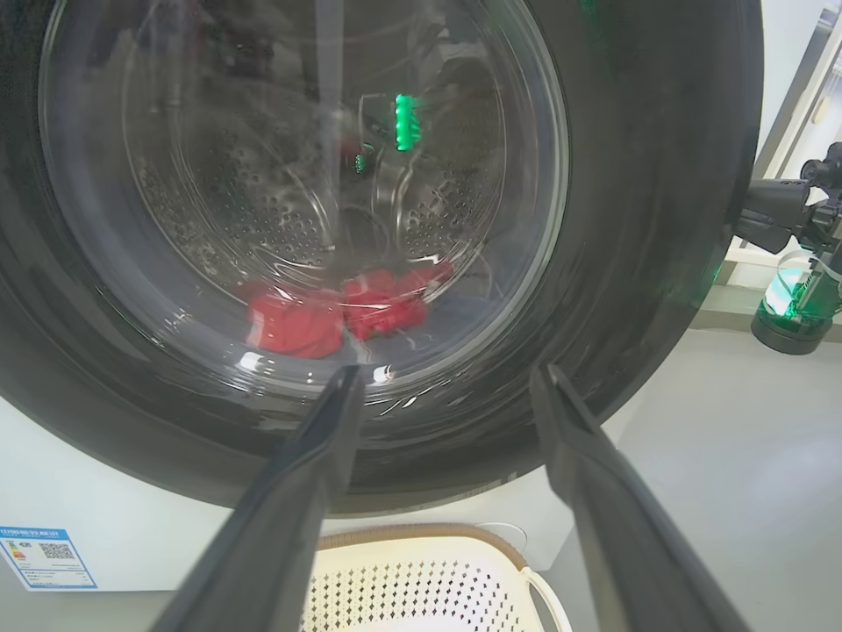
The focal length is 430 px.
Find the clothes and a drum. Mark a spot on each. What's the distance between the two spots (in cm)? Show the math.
Clothes: pixel (298, 319), depth ≈ 35.7 cm
Drum: pixel (272, 220), depth ≈ 33.7 cm
Gap in the image plane ≈ 7.9 cm
Depth gap = 35.7 - 33.7 = 2.0 cm
Distance = √(gap in the image plane² + depth gap²) = √(7.9² + 2.0²) = 8.1 cm
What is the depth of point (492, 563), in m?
0.45
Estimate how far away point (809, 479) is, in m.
0.84
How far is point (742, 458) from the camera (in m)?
0.87
